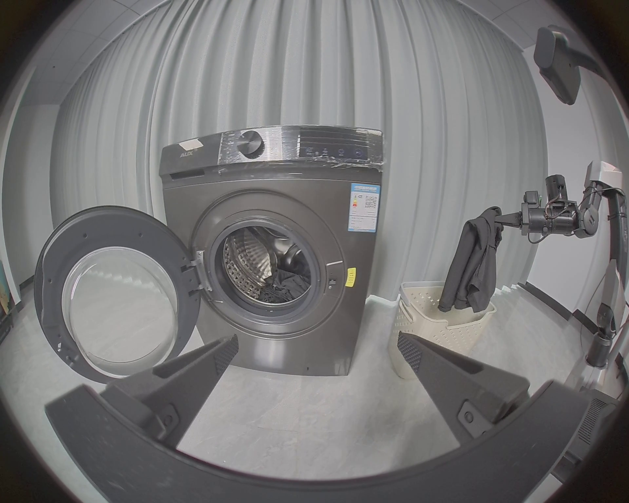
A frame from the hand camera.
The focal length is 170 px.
**Question:** please estimate depth for the spot at pixel (x=428, y=326)
**Answer:** 45.4 cm

**Question:** How far does the spot at pixel (x=248, y=142) lie from the point of view of this shot?
**Answer:** 32.0 cm

**Question:** How far is the spot at pixel (x=347, y=270) to the spot at pixel (x=190, y=282)?
**Answer:** 43.7 cm

**Question:** Which is nearest the camera out of the spot at pixel (x=265, y=377) and the spot at pixel (x=428, y=364)?
**Answer:** the spot at pixel (x=428, y=364)

